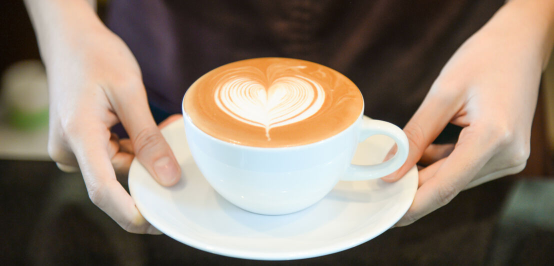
Input: How far does the camera sit from the white saucer?
A) 0.298 meters
B) 1.206 meters
C) 0.756 meters
D) 0.474 meters
Output: A
Input: Okay, and how long is the white ceramic cup at (289, 166)?
A) 0.214 meters
B) 0.110 meters
C) 0.057 meters
Output: B
Input: How wide does the coffee cup at (281, 132) measure?
A) 0.054 meters
B) 0.086 meters
Output: B
Input: The white saucer length?
A) 0.317 meters
B) 0.154 meters
C) 0.075 meters
Output: B
